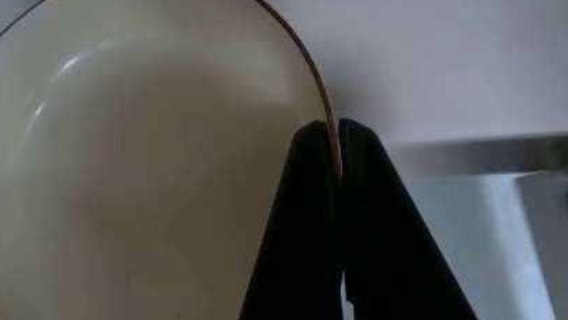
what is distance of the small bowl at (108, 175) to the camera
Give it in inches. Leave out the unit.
6.7
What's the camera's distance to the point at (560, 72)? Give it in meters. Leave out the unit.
0.182
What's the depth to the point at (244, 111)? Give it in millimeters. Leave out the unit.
158
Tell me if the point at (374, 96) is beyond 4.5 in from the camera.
yes
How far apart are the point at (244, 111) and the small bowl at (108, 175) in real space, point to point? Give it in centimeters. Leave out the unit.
5.7
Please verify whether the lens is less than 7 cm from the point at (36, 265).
no
